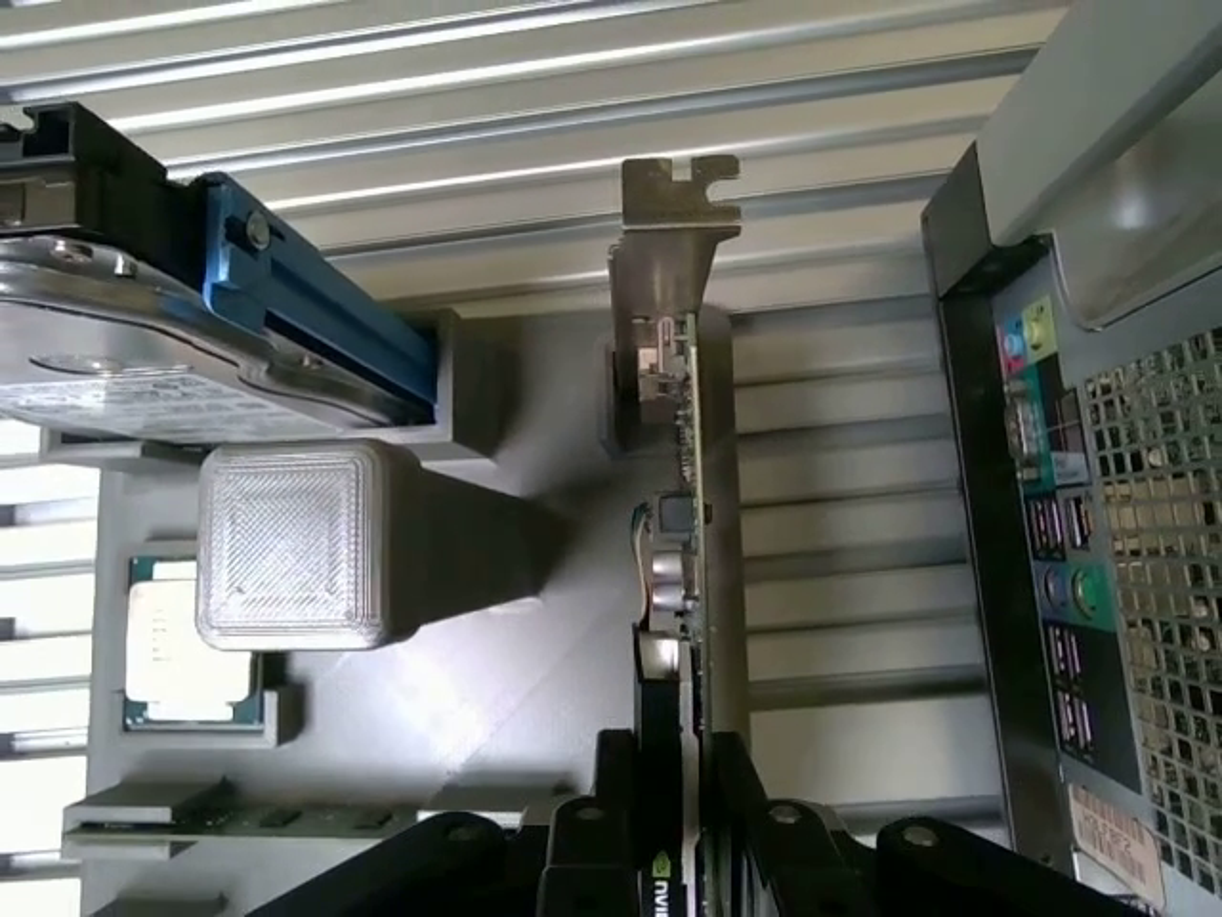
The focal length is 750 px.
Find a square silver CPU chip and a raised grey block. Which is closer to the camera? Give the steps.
Square silver CPU chip: pixel (182, 658), depth ≈ 23.5 cm
Raised grey block: pixel (296, 543), depth ≈ 10.3 cm
Compare the depths: 10.3 < 23.5
Closer to the camera: raised grey block
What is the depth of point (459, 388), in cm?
21.7
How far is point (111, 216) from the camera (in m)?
0.105
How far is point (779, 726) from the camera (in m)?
0.233
